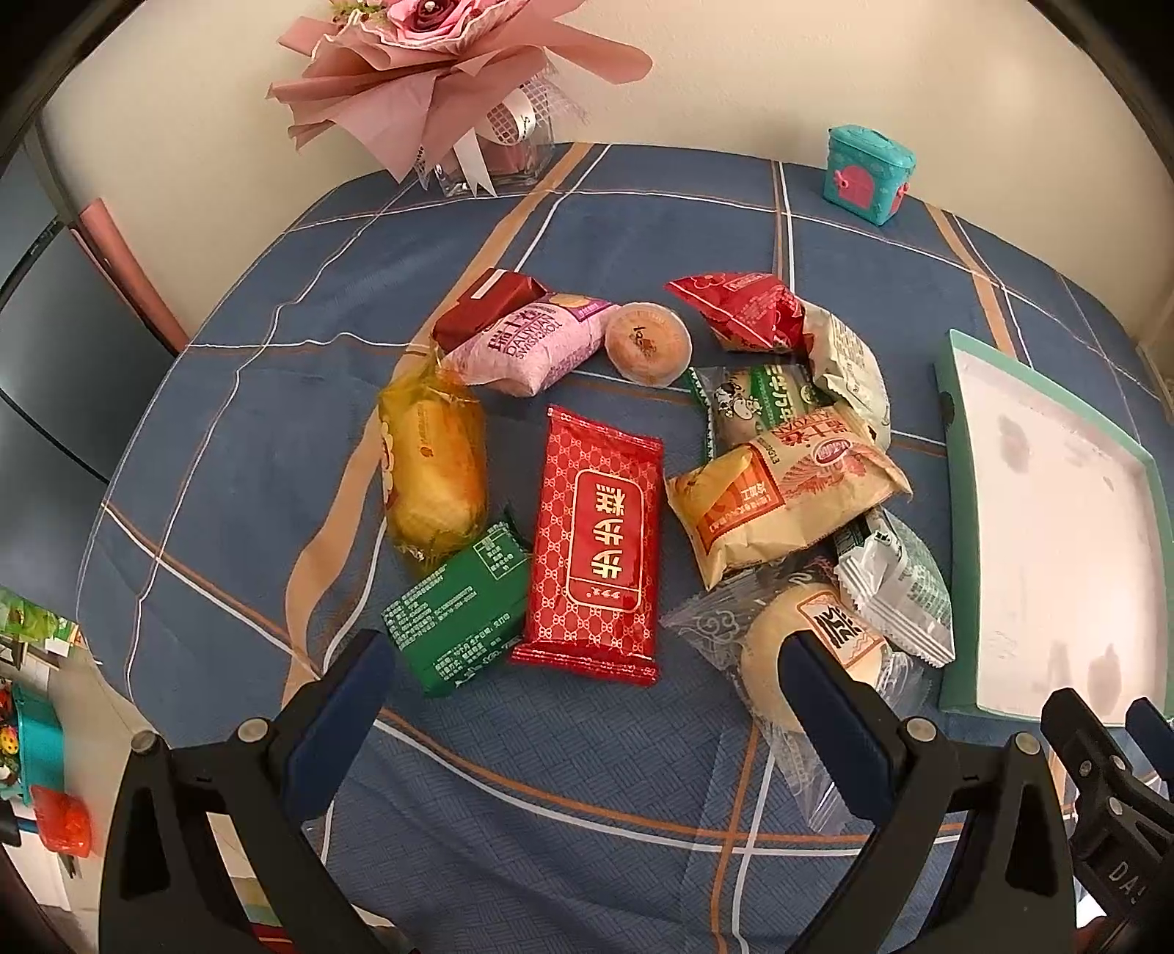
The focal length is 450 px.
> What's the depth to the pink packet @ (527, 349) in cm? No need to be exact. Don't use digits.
Twenty-six centimetres.
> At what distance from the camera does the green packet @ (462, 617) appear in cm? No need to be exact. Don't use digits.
Twenty-one centimetres.
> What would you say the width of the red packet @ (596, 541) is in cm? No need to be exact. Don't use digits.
Six centimetres.
